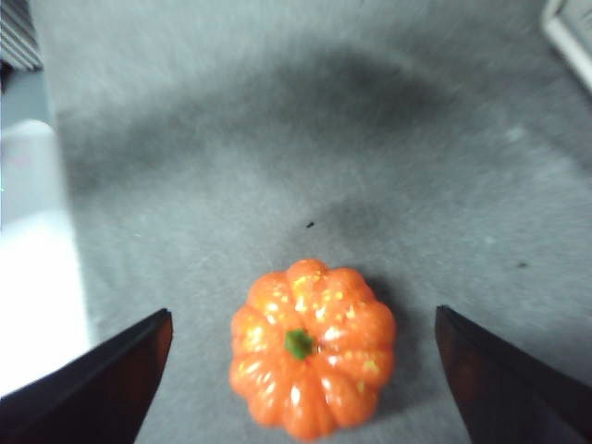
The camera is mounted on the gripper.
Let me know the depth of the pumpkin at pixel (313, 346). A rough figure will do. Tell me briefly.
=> It's about 187mm away.
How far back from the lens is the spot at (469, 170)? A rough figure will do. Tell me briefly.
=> It's about 254mm away.
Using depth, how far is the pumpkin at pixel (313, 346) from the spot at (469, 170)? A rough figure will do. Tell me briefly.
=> About 146mm.
